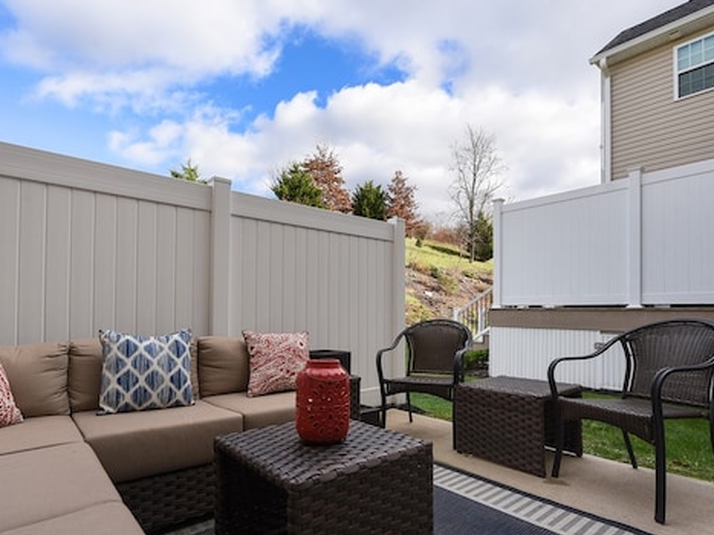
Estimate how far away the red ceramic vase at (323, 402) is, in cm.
165.4
